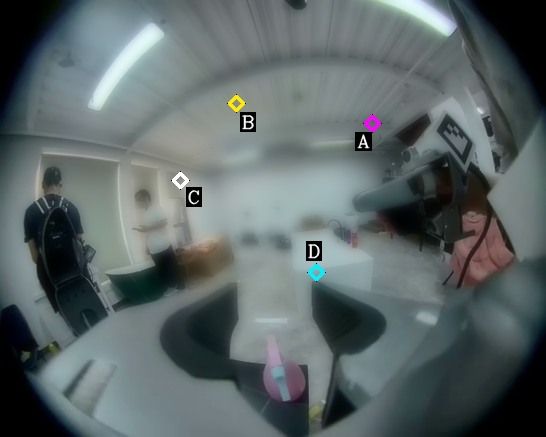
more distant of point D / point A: point A
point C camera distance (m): 3.2
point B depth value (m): 1.6
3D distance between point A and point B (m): 3.1
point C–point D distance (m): 4.1
